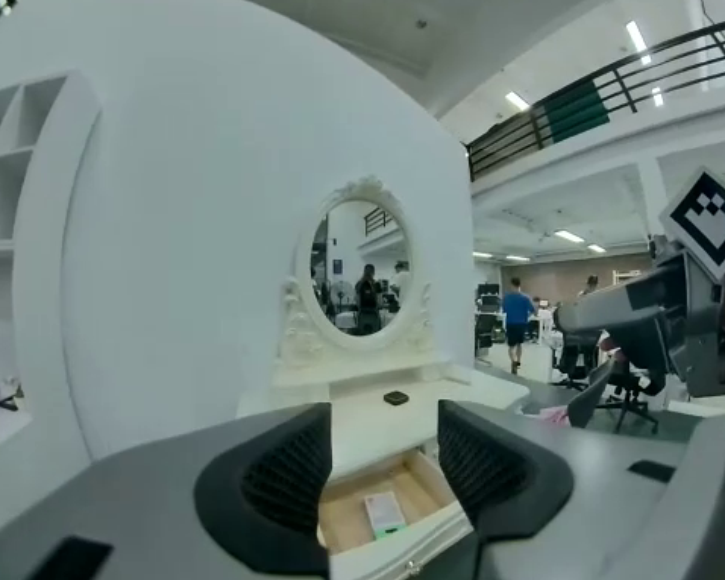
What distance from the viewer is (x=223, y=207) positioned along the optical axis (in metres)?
0.794

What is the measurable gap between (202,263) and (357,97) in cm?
112.0

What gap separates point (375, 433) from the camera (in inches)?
23.82

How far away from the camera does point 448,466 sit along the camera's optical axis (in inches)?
3.81

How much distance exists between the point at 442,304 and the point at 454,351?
28.0 cm

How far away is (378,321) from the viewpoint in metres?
0.999

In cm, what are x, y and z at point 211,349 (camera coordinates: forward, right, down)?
(75.9, -55.7, 21.6)

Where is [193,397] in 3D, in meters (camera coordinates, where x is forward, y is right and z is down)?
(0.717, -0.638, 0.392)

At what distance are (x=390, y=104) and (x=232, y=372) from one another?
5.169 ft

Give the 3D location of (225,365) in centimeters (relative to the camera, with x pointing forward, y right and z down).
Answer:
(77.4, -51.4, 27.5)

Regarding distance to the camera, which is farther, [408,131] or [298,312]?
[408,131]

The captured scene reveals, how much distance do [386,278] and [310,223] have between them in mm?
405

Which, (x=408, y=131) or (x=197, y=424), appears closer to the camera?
(x=197, y=424)

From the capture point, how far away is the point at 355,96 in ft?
3.386

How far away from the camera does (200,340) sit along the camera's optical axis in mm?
746

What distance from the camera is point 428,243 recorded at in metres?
1.132

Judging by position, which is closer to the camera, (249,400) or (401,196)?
(249,400)

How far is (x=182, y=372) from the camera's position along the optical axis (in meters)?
0.710

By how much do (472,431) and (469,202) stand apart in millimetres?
1516

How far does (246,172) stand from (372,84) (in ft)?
3.068

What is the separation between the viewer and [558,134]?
250.5 centimetres
